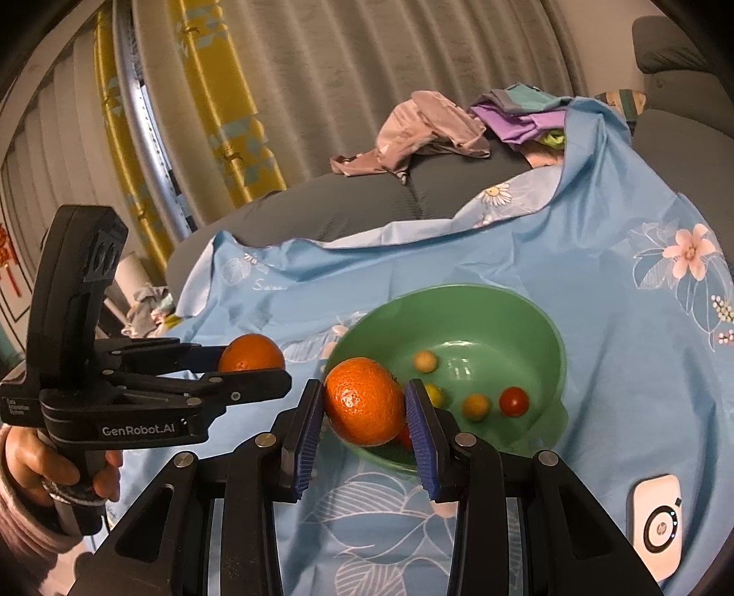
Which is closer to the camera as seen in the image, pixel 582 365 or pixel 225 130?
pixel 582 365

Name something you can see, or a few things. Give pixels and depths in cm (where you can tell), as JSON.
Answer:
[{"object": "small yellow-green fruit", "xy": [435, 393]}, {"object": "bowl", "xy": [528, 312], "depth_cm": 23.1}]

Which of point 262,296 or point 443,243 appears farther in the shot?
point 262,296

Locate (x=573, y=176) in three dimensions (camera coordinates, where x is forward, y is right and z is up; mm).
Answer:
(366, 380, 251)

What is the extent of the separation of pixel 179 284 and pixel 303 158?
62.4 cm

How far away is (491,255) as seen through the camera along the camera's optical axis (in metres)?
0.414

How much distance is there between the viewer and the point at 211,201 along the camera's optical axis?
0.976m

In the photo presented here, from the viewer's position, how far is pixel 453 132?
462 mm

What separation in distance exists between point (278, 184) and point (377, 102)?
1.646 feet

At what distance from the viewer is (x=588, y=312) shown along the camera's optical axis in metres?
0.289

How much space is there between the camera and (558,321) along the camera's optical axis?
301 millimetres

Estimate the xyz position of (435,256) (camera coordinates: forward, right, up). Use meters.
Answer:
(0.516, 0.133, 0.108)

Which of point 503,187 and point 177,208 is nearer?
point 503,187

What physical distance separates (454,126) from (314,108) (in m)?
0.637

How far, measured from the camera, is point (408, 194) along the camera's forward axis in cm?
57.2

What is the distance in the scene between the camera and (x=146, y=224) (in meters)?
0.979

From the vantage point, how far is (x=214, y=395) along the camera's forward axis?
11.8 centimetres

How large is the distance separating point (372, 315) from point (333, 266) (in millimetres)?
342
